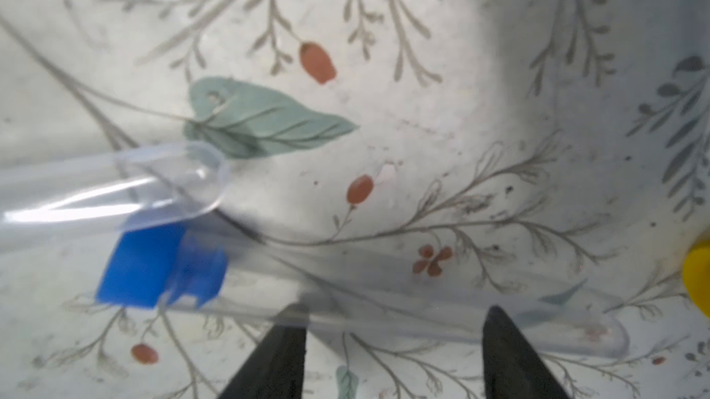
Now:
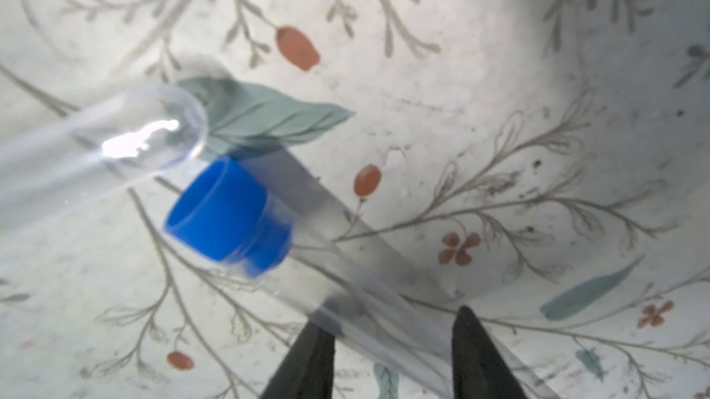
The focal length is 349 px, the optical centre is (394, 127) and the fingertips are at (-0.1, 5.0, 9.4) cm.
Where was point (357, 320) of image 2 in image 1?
[330, 322]
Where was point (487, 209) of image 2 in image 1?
[461, 225]
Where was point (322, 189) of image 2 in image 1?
[317, 193]
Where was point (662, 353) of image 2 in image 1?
[592, 370]
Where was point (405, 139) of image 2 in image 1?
[399, 155]
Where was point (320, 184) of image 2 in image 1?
[316, 188]
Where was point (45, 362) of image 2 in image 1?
out of view
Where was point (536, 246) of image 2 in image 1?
[499, 264]
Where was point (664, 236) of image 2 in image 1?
[604, 263]
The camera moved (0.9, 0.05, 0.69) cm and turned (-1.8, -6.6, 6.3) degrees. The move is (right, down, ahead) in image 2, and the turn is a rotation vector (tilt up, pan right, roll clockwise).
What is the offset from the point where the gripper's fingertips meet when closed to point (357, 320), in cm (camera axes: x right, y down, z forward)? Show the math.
In image 1: (330, 322)
Lens distortion: small
Corrected for the turn = (330, 322) rotated by (1.8, 6.6, -6.3) degrees = (392, 309)
Disparity in x = 392 - 357 = 35 px
Pixels from centre = 392 - 394 = -2 px
Depth = (focal length * move right - pixels from centre * move ahead) / disparity = (349 * 0.9 - (-2) * 0.69) / 35 = (314.1 - (-1.38)) / 35 = 315.48 / 35 = 9.0 cm
Right of the camera: about -0.9 cm
Down from the camera: about 4.7 cm
Offset = (right, down, depth) - fingertips = (-0.9, 4.7, 9.0) - (-0.1, 5.0, 9.4) = (-0.8, -0.3, -0.4) cm
Between the fingers? yes
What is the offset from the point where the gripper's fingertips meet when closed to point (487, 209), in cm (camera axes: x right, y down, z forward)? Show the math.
In image 1: (461, 225)
Lens distortion: small
Corrected for the turn = (461, 225) rotated by (1.8, 6.6, -6.3) degrees = (513, 206)
Disparity in x = 513 - 487 = 26 px
Pixels from centre = 513 - 394 = 119 px
Depth = (focal length * move right - pixels from centre * move ahead) / disparity = (349 * 0.9 - 119 * 0.69) / 26 = (314.1 - 82.11) / 26 = 231.99 / 26 = 8.9 cm
Right of the camera = (x - centre x) * depth / focal length = (487 - 394) * 8.9 / 349 = 2.4 cm
Down from the camera = (y - centre y) * depth / focal length = (209 - 127) * 8.9 / 349 = 2.1 cm
Offset = (right, down, depth) - fingertips = (2.4, 2.1, 8.9) - (-0.1, 5.0, 9.4) = (2.5, -2.9, -0.5) cm
Between the fingers? no
